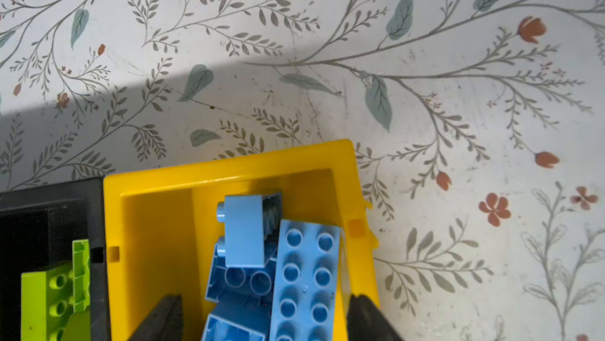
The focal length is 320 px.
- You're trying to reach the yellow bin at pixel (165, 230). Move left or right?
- Pretty sure it's left.
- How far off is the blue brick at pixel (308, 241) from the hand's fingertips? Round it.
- Estimated at 3 inches.
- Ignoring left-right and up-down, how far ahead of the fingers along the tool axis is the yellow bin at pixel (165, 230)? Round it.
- Roughly 3 inches.
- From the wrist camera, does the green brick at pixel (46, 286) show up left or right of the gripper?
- Left, as far as I can tell.
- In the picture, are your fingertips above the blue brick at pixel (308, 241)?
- No.
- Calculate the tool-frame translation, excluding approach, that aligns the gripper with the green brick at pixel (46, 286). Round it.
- It's 6 inches left and 3 inches down.
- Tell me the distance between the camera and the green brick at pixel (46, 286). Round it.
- About 8 inches from the camera.
